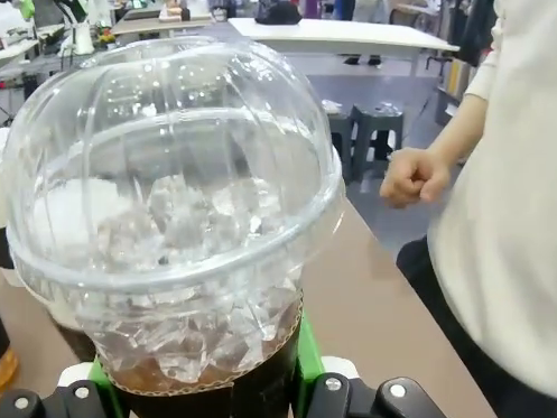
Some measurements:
Q: how far between pixel (115,309) and pixel (342,75)
Report lengths in inches. Number only.
A: 180.9
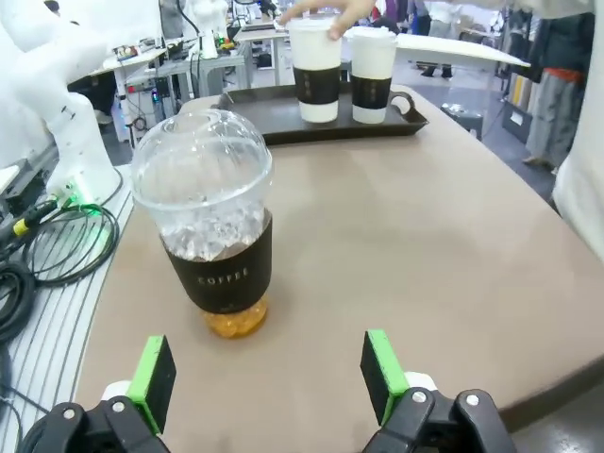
Q: how far between pixel (535,118) and pixel (498,92)
Report lengths in inches. Number only.
A: 78.9
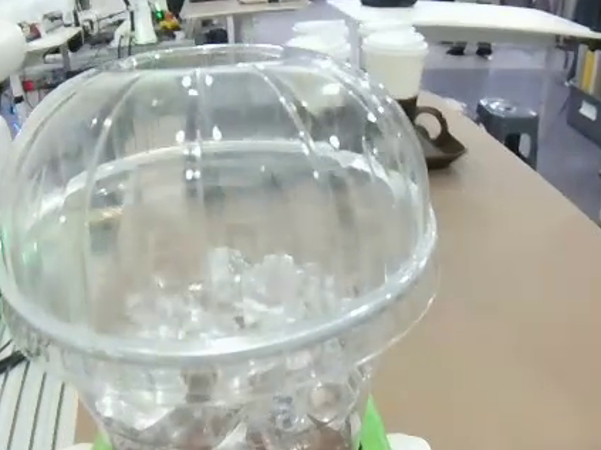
Q: how far between pixel (516,70) and pixel (50,142)
Report lengths in inches. Number only.
A: 198.2
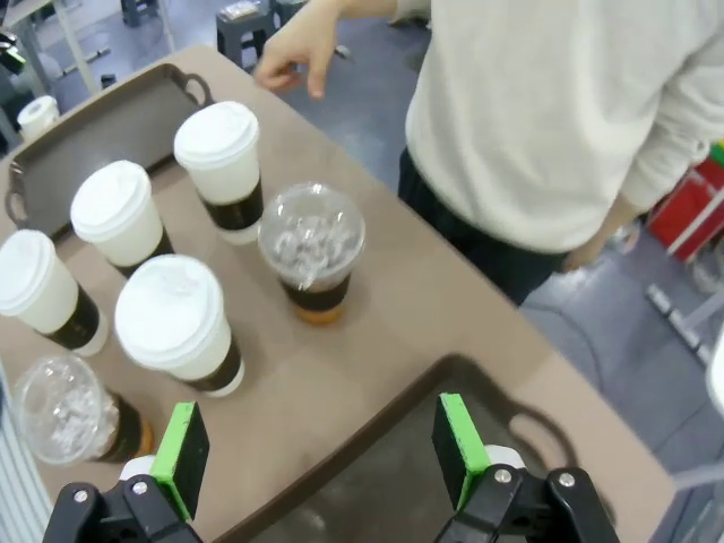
Q: how far between pixel (65,463) and pixel (96,440)
Report lengths in inches. Number only.
A: 1.4
